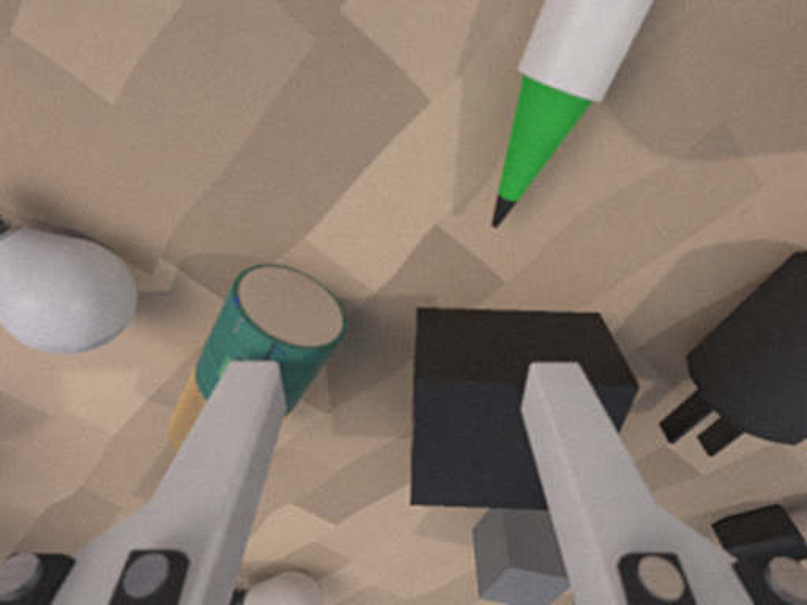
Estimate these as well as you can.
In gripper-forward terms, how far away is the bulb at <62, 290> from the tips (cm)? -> Around 0.9 cm
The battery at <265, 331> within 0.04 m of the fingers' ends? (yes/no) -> Yes
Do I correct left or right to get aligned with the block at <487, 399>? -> Right
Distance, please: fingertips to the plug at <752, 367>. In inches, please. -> Around 2.9 in
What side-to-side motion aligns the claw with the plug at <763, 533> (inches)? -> Right by 4.7 in
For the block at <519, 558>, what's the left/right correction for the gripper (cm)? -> Right by 3.7 cm
